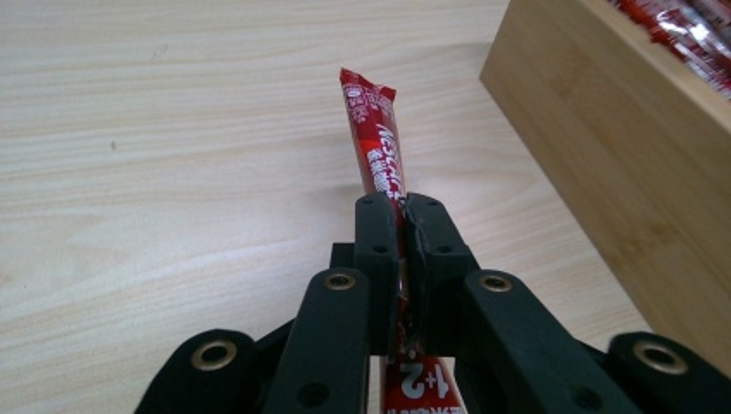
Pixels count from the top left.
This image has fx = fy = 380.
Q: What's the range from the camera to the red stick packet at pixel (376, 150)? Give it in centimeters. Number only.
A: 13.4
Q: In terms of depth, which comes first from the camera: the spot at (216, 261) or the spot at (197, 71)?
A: spot at (216, 261)
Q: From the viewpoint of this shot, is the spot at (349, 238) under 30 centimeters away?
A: Yes.
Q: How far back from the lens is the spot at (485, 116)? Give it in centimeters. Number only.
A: 22.6
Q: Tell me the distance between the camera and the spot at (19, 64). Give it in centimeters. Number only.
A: 21.4
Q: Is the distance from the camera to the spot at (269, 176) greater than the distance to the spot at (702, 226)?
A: Yes.
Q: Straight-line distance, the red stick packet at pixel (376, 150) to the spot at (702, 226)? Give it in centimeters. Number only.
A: 11.8
